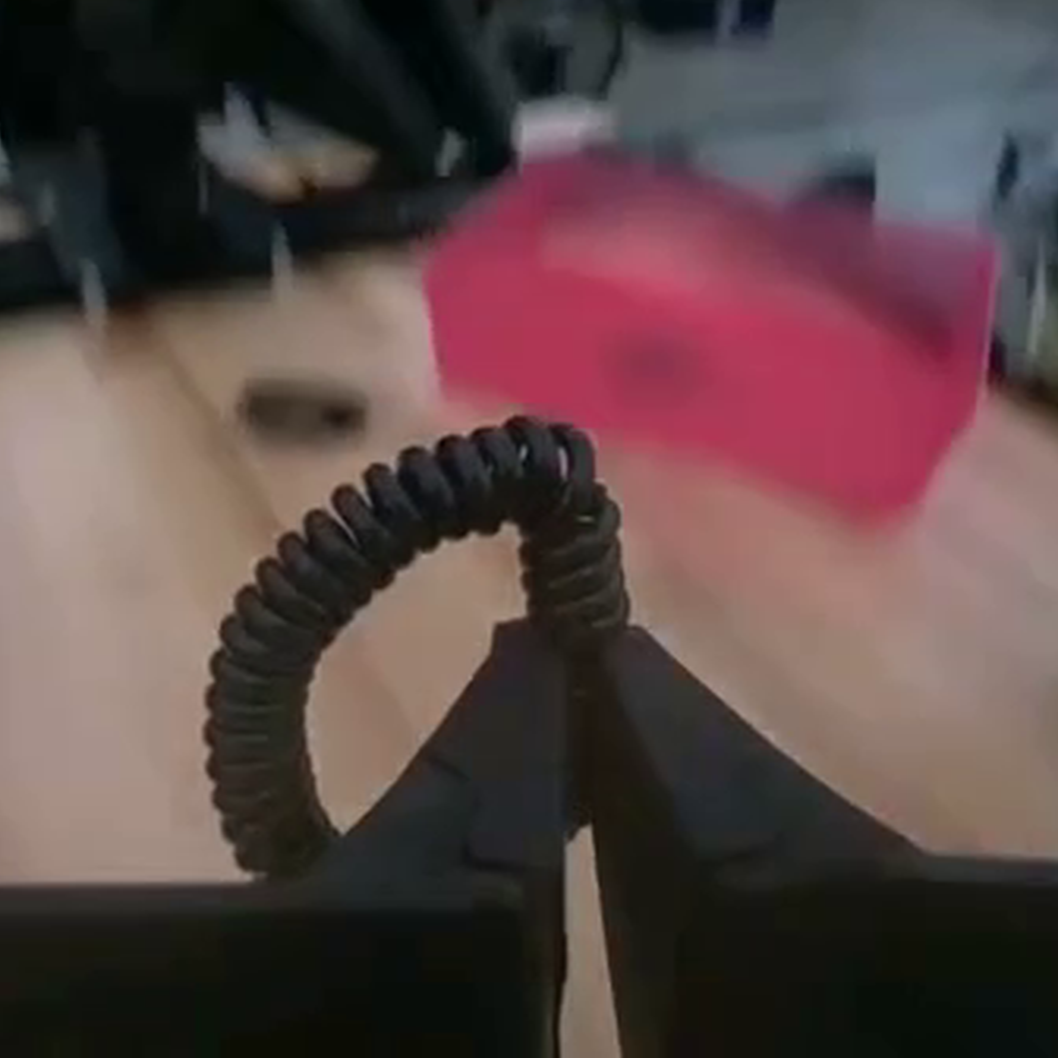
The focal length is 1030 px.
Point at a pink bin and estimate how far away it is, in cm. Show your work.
Position in the image: (804, 395)
Opposite edges: (429, 261), (980, 392)
Span in pixels = √((980 − 429)² + (392 − 261)²) = 566 px
Physical span ≈ 24.3 cm
Distance = focal length × physical span / span in pixels = 1030 × 24.3 / 566 = 44.2 cm
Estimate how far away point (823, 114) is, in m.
3.437
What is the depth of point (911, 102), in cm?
354.2
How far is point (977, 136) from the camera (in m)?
3.308
